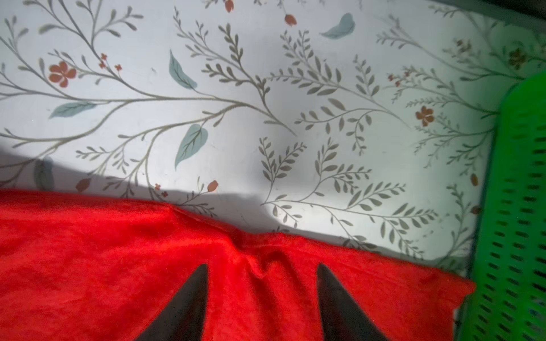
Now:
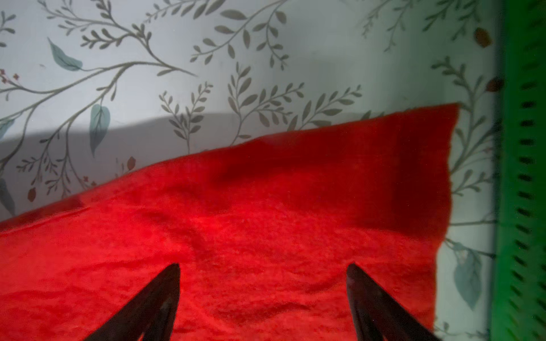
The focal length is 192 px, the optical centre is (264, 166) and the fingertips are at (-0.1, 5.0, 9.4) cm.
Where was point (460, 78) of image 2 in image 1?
[459, 199]
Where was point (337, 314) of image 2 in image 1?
out of view
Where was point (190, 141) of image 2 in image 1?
[274, 184]
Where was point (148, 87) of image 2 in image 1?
[252, 128]
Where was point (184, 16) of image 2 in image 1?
[300, 88]
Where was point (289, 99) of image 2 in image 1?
[359, 177]
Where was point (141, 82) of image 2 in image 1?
[247, 122]
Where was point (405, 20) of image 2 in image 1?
[439, 153]
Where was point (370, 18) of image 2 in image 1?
[420, 143]
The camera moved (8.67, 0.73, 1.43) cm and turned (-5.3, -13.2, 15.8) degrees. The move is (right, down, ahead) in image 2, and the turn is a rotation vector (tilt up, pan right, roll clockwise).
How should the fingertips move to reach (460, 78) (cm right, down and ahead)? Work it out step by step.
Match in image 1: (459, 199)
Lens distortion: small
With the camera's turn undone = (459, 199) rotated by (5.3, 13.2, -15.8) degrees = (579, 109)
Parallax in x = 579 − 460 = 119 px
Pixels from centre = 579 − 264 = 315 px
Depth = (focal length × move right − pixels from centre × move ahead) ÷ parallax = (192 × 8.67 − 315 × 1.43) ÷ 119 = (1664.64 − 450.45) ÷ 119 = 1214.19 ÷ 119 = 10.2 cm
Right of the camera ≈ 10.5 cm
Down from the camera ≈ -4.4 cm
From the fingertips = (right, down, depth) − fingertips = (10.5, -4.4, 10.2) − (-0.1, 5.0, 9.4) = (10.6, -9.4, 0.8) cm
Is that point where the fingertips would close? no
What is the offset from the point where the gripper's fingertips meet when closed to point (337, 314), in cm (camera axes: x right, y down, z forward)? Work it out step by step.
Match in image 1: out of view, so can't triangulate
Estimated depth ≈ 12.3 cm
Right of the camera ≈ 4.7 cm
Down from the camera ≈ 8.9 cm
From the fingertips = (right, down, depth) − fingertips = (4.7, 8.9, 12.3) − (-0.1, 5.0, 9.4) = (4.8, 3.9, 2.9) cm
Is that point where the fingertips would close? no
